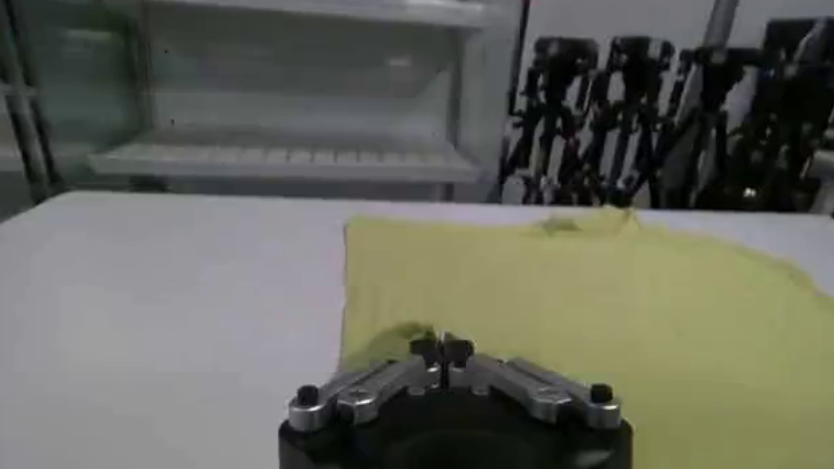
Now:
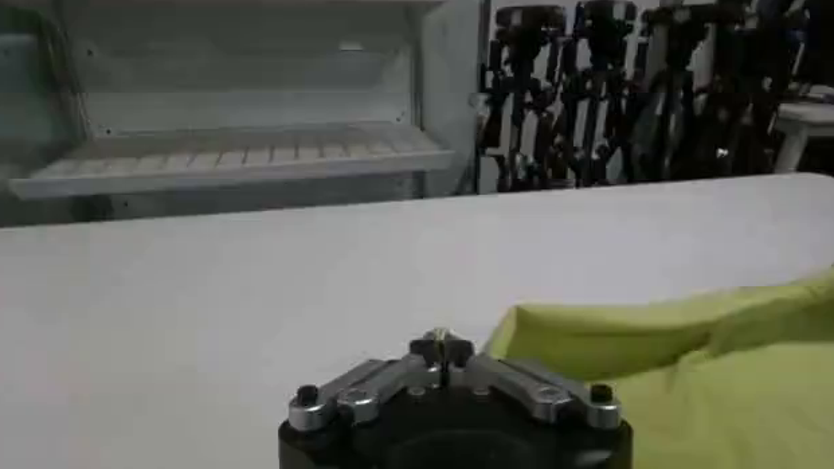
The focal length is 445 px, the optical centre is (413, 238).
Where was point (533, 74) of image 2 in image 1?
[565, 102]
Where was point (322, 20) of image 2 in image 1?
[373, 38]
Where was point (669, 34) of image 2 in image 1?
[705, 74]
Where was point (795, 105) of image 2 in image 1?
[831, 153]
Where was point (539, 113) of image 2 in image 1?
[566, 139]
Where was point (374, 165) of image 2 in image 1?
[405, 174]
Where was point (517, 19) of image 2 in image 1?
[554, 50]
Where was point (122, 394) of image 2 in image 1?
[178, 317]
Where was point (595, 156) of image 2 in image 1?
[621, 185]
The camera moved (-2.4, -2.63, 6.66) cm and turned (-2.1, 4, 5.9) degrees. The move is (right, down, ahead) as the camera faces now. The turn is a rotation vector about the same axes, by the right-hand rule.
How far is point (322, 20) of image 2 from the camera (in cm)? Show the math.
Match in image 1: (373, 38)
Lens distortion: small
Without the rotation = (373, 38) rotated by (2.1, -4, -5.9) degrees = (319, 23)
Disparity in x = 319 − 322 = -3 px, too small to triangulate
Depth by eye ≈ 120.1 cm
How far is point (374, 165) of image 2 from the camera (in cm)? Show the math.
Match in image 1: (405, 174)
Lens distortion: small
Without the rotation = (405, 174) rotated by (2.1, -4, -5.9) degrees = (366, 160)
Disparity in x = 366 − 374 = -8 px, too small to triangulate
Depth by eye ≈ 101.3 cm
